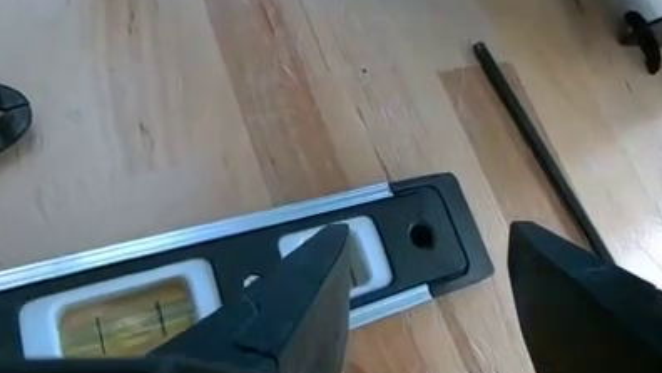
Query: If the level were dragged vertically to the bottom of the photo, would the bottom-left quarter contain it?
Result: Yes
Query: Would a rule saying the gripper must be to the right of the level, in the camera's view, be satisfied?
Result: Yes
